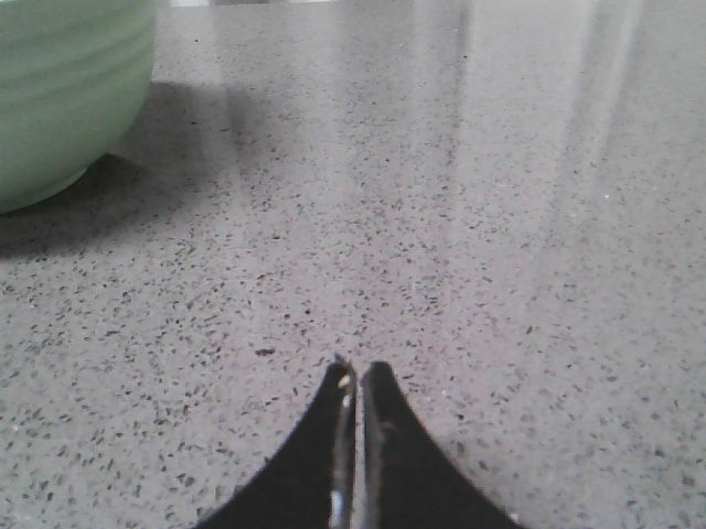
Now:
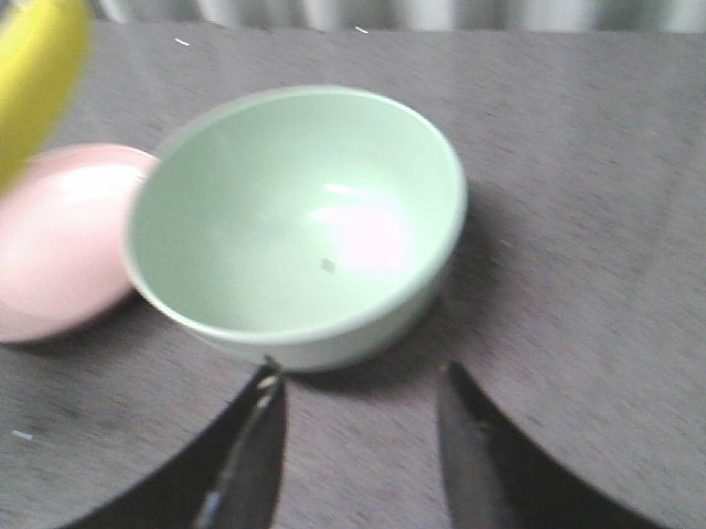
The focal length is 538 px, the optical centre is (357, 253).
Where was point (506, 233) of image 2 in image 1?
[252, 108]
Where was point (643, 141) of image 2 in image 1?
[387, 47]
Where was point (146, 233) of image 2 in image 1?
out of view
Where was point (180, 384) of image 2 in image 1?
out of view
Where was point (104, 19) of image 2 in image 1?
out of view
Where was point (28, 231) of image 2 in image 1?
out of view
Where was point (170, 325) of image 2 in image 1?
out of view
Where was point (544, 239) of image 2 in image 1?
[293, 108]
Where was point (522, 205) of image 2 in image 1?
[269, 90]
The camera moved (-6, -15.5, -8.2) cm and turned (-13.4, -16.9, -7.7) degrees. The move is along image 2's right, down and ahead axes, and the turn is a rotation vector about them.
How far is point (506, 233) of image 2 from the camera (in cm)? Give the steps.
Match in image 1: (252, 108)
Lens distortion: small
With the camera's turn undone = (252, 108) rotated by (13.4, 16.9, 7.7) degrees = (441, -41)
Shift in y = -41 - 233 = -274 px
Pixels from centre = -41 - 253 = -294 px
Depth = (focal length × move down - pixels from centre × move ahead) / shift = (538 × (-15.5) - (-294) × (-8.2)) / (-274) = (-8339 - 2410.8) / (-274) = -10749.8 / (-274) = 39.2 cm
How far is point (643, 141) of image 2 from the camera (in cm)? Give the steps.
Match in image 1: (387, 47)
Lens distortion: small
With the camera's turn undone = (387, 47) rotated by (13.4, 16.9, 7.7) degrees = (615, -120)
Shift in y = -120 - 141 = -261 px
Pixels from centre = -120 - 253 = -373 px
Depth = (focal length × move down - pixels from centre × move ahead) / shift = (538 × (-15.5) - (-373) × (-8.2)) / (-261) = (-8339 - 3058.6) / (-261) = -11397.6 / (-261) = 43.7 cm
